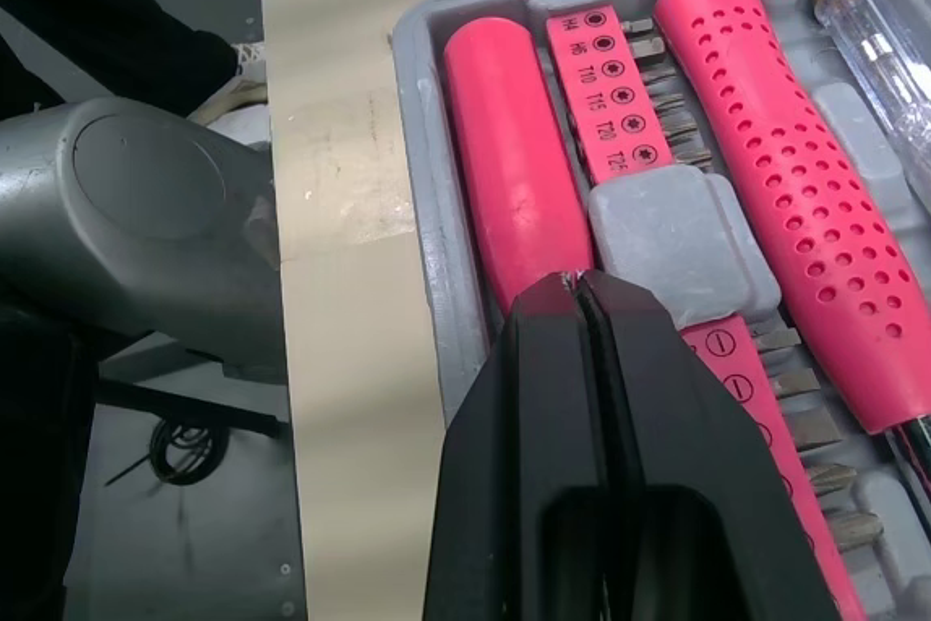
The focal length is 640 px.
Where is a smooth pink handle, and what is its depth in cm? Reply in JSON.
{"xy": [853, 295], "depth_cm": 10.7}
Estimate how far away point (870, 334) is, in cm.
10.4
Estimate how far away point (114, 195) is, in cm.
23.0
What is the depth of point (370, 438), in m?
0.122
